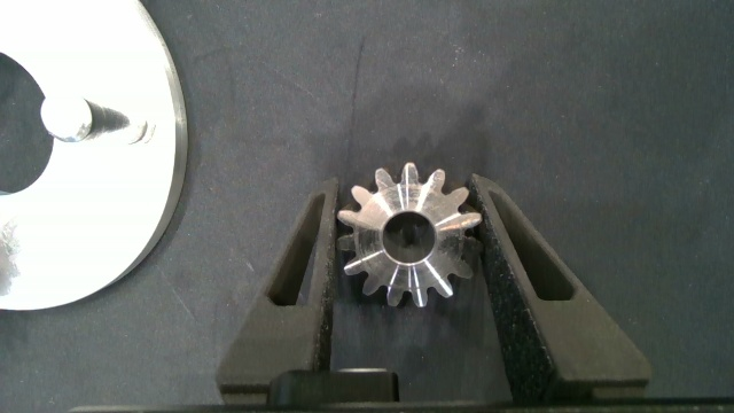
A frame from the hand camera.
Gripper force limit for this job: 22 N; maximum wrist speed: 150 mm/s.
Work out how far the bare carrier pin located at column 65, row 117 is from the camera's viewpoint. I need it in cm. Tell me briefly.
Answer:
It's about 10.0 cm away.
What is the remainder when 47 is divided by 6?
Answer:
The remainder is 5
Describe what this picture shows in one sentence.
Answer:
Two dark gripper fingers are on either side of a small silver gear on a dark surface, with part of a shiny round metal plate with an upright pin at the left.
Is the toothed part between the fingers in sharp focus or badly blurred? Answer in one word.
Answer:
Sharp
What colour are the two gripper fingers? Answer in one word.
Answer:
Black
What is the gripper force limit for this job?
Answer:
The gripper force limit is 22 N.
